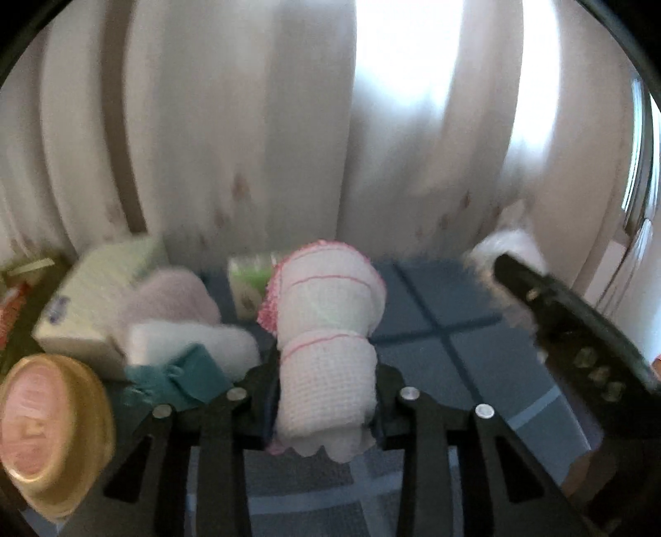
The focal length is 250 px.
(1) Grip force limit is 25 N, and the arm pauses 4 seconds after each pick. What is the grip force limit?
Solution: The grip force limit is 25 N.
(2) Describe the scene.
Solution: A black gripper holds a rolled white cloth with pink edging above a blue checked surface. To the left are other soft rolled items, some packs and a round gold-rimmed container with a pink top. Pale curtains hang behind, with bright light coming through.
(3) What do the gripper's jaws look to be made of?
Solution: They look like black plastic, with metal screws.
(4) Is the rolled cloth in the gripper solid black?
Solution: No, it's white with pink trim.
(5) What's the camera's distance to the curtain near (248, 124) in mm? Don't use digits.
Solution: one hundred seventy-four millimetres
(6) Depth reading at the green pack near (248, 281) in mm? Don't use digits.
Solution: one hundred ninety-five millimetres
